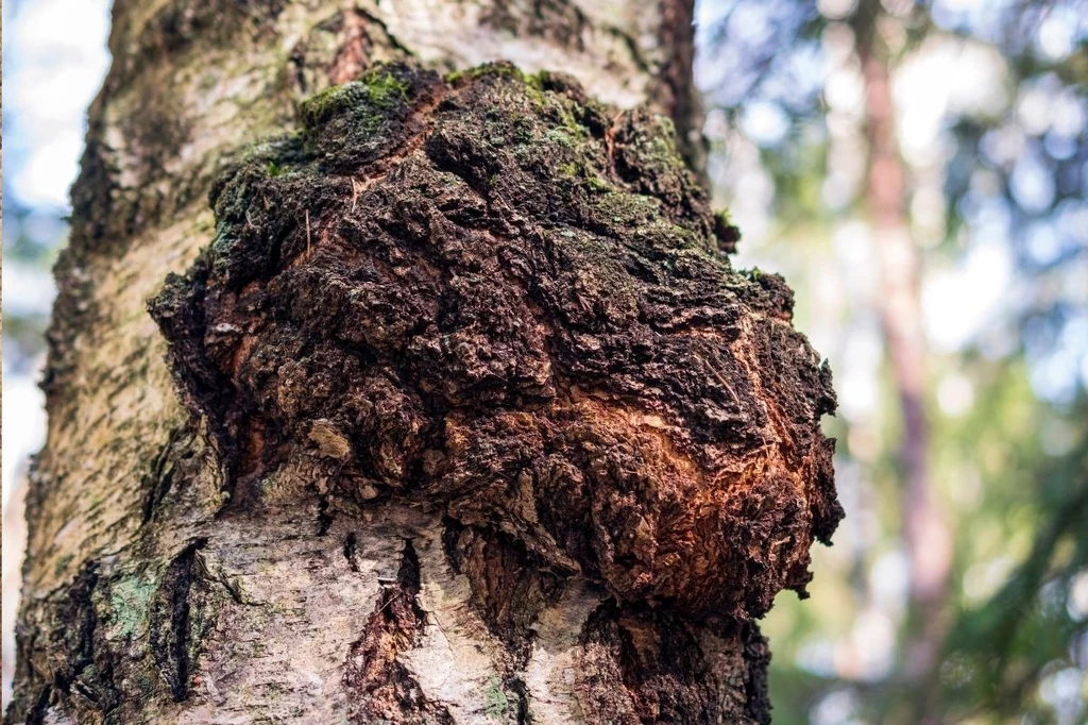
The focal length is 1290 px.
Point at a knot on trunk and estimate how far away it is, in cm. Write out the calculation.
Location: (509, 336)
Opposite edges: (216, 195), (835, 505)
Apparent size = √((835 - 216)² + (505 - 195)²) = 692 px
Physical size ≈ 30.0 cm
Depth = focal length × physical size / apparent size = 1290 × 30.0 / 692 = 55.9 cm
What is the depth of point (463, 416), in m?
0.554
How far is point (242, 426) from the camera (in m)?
0.569
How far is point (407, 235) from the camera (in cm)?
55.8
